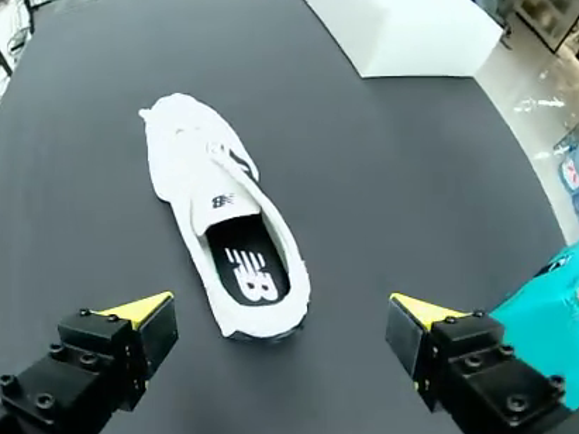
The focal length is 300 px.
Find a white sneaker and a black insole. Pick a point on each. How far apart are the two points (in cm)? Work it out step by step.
White sneaker: at (241, 245), depth ≈ 26.9 cm
Black insole: at (251, 271), depth ≈ 25.9 cm
Offset in the image plane ≈ 2.4 cm
Depth offset = 26.9 - 25.9 = 1.0 cm
Total distance = sqrt(offset in the image plane^2 + depth offset^2) = sqrt(2.4^2 + 1.0^2) = 2.6 cm
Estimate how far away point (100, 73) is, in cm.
40.1
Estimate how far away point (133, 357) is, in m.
0.078
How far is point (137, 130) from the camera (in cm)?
35.7
